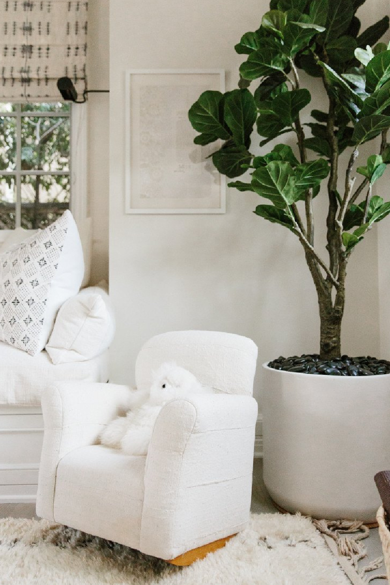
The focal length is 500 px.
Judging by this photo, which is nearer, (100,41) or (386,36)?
(386,36)

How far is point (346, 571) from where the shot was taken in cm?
136

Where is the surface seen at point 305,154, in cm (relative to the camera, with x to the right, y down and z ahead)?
(49, -61, 223)

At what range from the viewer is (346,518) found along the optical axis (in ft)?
5.47

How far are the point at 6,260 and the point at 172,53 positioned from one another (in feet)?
4.00

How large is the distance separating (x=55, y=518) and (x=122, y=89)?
182 centimetres

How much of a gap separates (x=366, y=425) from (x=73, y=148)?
81.1 inches

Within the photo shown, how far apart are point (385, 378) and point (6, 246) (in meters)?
1.83

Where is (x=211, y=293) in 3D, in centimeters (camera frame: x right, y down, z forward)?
(8, 0, 234)

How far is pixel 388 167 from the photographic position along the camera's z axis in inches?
84.2

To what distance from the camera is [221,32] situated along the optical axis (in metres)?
2.32

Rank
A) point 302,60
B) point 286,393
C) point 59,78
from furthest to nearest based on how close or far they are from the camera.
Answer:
point 59,78
point 302,60
point 286,393

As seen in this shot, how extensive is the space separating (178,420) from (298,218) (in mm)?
961

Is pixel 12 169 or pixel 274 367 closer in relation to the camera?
pixel 274 367

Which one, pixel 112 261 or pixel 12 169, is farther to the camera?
pixel 12 169

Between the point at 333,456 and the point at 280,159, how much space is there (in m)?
1.04

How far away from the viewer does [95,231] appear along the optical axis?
9.07 ft

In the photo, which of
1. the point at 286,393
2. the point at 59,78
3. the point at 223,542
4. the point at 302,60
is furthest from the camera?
the point at 59,78

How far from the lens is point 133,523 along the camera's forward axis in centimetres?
128

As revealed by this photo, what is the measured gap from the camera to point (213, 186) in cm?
232

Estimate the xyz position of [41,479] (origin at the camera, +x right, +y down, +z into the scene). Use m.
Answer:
(-0.44, 0.53, 1.45)

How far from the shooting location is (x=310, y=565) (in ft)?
4.52

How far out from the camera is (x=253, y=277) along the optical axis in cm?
234
